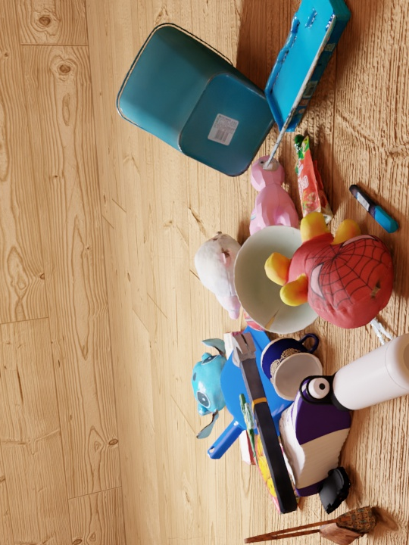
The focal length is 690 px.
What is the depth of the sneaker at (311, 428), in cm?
111.4
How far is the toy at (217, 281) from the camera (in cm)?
139.2
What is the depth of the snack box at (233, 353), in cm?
144.0
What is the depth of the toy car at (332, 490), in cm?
110.2
